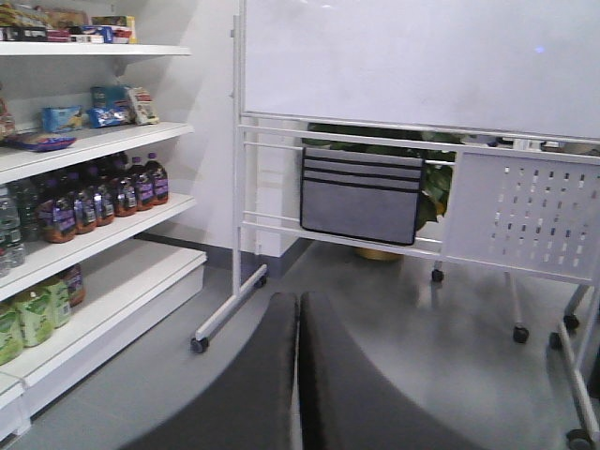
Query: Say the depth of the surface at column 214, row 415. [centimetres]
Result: Estimated at 6.6 centimetres.
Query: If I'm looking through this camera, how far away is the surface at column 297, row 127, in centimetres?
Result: It's 193.3 centimetres away.
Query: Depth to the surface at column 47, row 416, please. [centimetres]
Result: It's 132.8 centimetres away.
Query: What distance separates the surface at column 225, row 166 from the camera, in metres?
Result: 2.093 metres from the camera.
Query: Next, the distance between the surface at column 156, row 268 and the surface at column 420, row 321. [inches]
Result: My estimate is 43.0 inches.
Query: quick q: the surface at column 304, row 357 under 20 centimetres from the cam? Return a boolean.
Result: true
